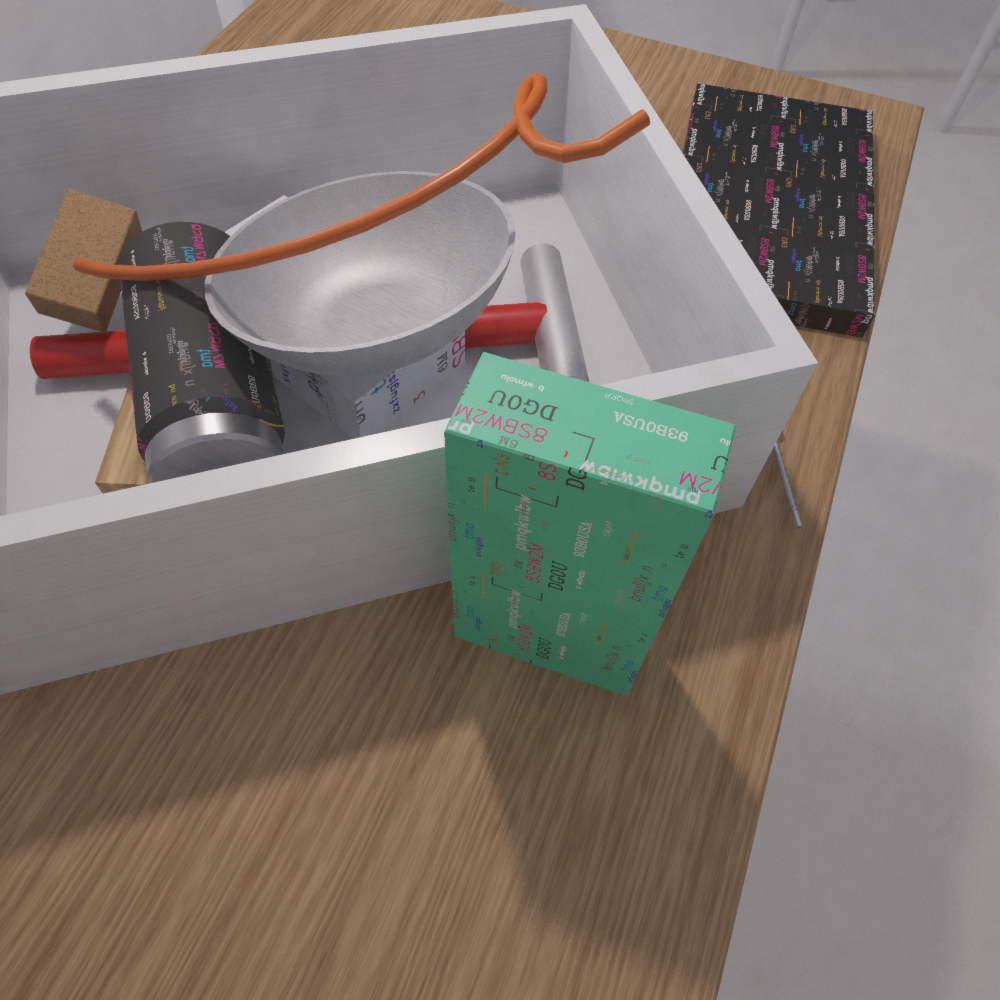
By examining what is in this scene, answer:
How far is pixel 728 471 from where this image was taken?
421 mm

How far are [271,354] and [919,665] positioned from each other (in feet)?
3.49

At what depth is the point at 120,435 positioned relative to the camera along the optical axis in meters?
0.43

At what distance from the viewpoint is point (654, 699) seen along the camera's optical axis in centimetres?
40.1

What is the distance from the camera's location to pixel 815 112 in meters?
0.62

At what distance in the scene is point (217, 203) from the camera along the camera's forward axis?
0.53 m

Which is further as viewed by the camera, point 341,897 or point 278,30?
point 278,30

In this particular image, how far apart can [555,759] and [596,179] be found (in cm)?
35.3

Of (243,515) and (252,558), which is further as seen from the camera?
(252,558)

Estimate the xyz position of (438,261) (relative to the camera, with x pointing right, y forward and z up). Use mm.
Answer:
(-33, 439, 127)

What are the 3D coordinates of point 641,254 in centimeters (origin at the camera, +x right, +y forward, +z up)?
(8.2, 48.1, 14.3)

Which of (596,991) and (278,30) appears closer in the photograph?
(596,991)

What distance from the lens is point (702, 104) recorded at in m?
0.62

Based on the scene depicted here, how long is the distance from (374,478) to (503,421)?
0.276 feet

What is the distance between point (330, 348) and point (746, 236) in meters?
0.33

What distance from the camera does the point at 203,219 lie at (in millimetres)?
541

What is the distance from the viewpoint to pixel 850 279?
52.8 centimetres

